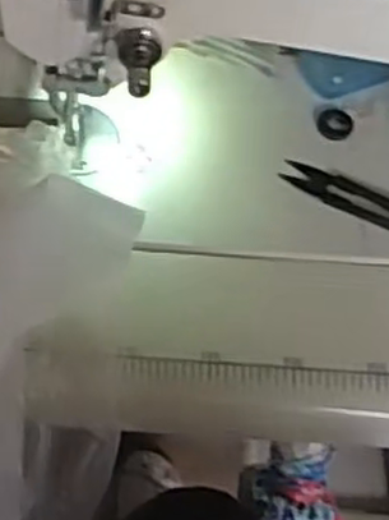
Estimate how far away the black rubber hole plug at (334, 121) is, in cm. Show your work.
Endpoints: (316, 123), (354, 124)
Physical size: about 2.7 cm
Apparent size = sqrt((354 - 316)^2 + (124 - 123)^2) = 38 px
Focal length: about 900 px
Depth = focal length * physical size / apparent size = 900 * 2.7 / 38 = 63.9 cm
